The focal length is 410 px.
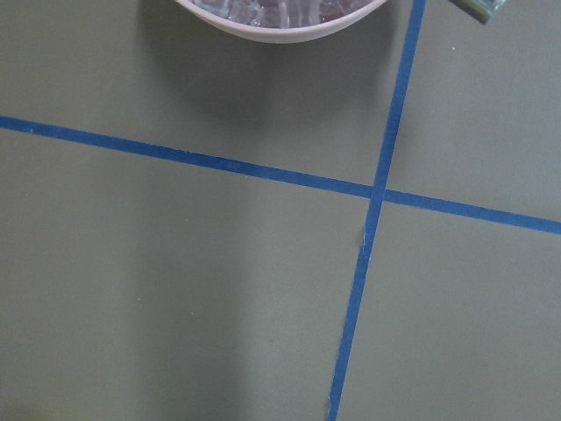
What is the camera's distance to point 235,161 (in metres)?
0.331

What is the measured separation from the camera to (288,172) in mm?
332

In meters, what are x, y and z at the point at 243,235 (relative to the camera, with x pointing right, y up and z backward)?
(-0.032, -0.022, -0.336)

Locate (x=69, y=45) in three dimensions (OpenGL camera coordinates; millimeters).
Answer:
(-170, 132, -324)

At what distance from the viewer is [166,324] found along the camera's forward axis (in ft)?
1.123

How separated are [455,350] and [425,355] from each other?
0.084ft

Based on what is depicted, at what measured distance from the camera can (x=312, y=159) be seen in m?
0.331

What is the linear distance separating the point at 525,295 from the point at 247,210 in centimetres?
24.3

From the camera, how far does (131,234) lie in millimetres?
336

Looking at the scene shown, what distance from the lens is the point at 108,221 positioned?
13.21 inches

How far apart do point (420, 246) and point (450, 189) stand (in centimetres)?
5.3

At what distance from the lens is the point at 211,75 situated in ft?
1.068

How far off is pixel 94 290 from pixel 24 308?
0.062 meters

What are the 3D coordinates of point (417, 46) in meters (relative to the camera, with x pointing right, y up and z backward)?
(0.109, 0.130, -0.323)

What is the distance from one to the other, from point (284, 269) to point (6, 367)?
25.3 centimetres

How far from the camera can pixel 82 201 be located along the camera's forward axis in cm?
33.4

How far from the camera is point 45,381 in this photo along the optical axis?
34.7 centimetres

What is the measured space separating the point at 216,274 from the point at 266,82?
0.163 m
